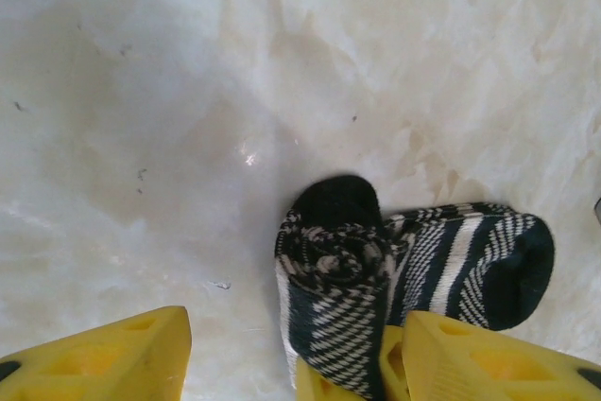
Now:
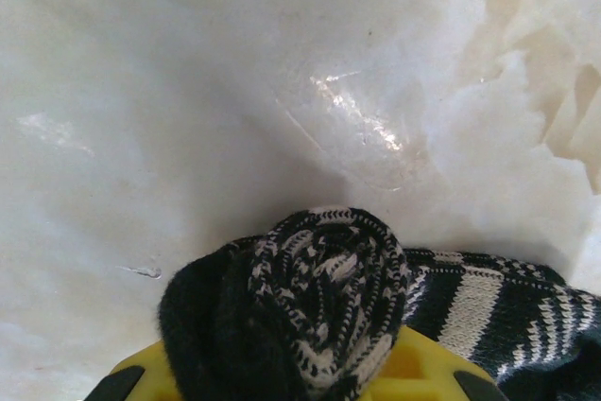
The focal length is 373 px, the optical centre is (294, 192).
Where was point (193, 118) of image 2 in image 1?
[271, 194]
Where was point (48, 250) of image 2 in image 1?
[171, 271]
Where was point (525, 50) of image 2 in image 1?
[425, 162]
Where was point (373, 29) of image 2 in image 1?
[361, 152]
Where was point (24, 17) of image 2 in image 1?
[207, 144]
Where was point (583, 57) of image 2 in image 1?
[450, 166]
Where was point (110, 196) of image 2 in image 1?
[217, 237]
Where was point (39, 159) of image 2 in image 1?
[187, 215]
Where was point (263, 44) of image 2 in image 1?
[311, 159]
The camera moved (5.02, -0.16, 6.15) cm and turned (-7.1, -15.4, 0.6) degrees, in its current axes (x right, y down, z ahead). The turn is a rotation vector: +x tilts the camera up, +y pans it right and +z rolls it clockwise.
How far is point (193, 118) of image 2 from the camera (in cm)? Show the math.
Match in image 1: (271, 194)
Lens distortion: small
Without the rotation = (271, 194) rotated by (7.1, 15.4, -0.6) degrees = (373, 147)
Disparity in x = 373 - 193 = 180 px
Pixels from centre = 373 - 294 = 79 px
Depth = (focal length * move right - pixels from centre * move ahead) / disparity = (373 * 5.02 - 79 * 6.15) / 180 = (1872.46 - 485.85) / 180 = 1386.61 / 180 = 7.7 cm
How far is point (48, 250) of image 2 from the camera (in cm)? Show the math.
Match in image 1: (171, 271)
Lens distortion: small
Without the rotation = (171, 271) rotated by (7.1, 15.4, -0.6) degrees = (277, 222)
Disparity in x = 277 - 48 = 229 px
Pixels from centre = 277 - 294 = -17 px
Depth = (focal length * move right - pixels from centre * move ahead) / disparity = (373 * 5.02 - (-17) * 6.15) / 229 = (1872.46 - (-104.55)) / 229 = 1977.01 / 229 = 8.6 cm
